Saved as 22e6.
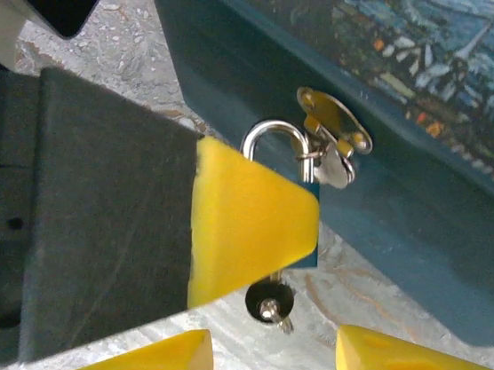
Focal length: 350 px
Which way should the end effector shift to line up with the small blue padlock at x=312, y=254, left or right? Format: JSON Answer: {"estimate": "right"}
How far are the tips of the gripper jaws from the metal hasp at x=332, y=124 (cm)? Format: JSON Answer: {"estimate_cm": 6.2}
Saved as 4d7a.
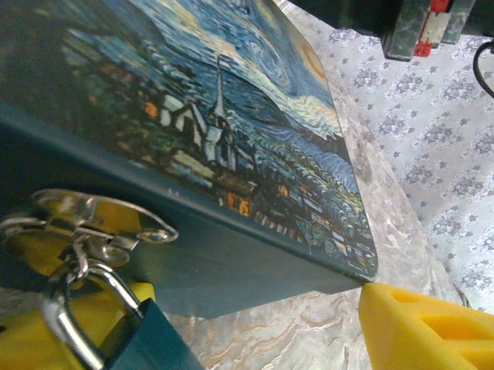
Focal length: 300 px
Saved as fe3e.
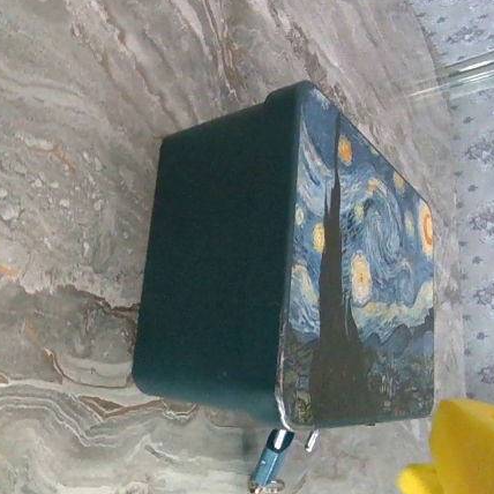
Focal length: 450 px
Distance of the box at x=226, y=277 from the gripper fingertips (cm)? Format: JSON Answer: {"estimate_cm": 7.7}
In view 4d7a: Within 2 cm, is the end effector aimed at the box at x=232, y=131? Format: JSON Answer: {"estimate": false}
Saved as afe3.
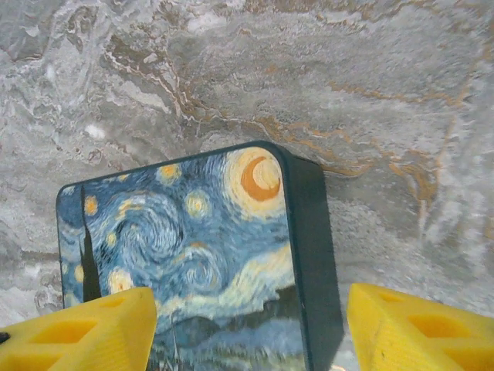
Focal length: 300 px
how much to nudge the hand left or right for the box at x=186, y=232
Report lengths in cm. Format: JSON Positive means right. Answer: {"right_cm": -3.3}
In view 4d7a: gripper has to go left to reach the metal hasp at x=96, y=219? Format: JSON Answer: {"estimate": true}
